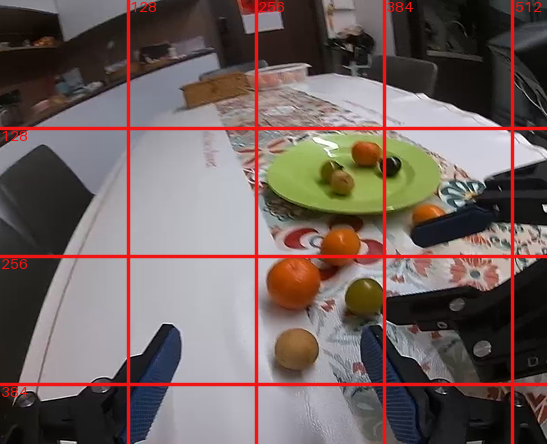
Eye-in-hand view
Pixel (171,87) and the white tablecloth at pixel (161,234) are 1839 mm apart.
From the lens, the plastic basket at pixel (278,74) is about 1023 mm away.
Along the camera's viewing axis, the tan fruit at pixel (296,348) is 161 mm out.
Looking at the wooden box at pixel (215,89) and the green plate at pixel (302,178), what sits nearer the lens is the green plate.
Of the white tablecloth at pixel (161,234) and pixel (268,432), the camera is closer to pixel (268,432).
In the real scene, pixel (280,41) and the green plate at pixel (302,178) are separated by 2391 mm, point to point.
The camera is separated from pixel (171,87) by 1786 mm.
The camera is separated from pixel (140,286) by 264 mm.
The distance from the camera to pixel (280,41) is 2187 mm.
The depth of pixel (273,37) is 2161 mm.
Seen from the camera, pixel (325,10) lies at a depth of 1945 mm.
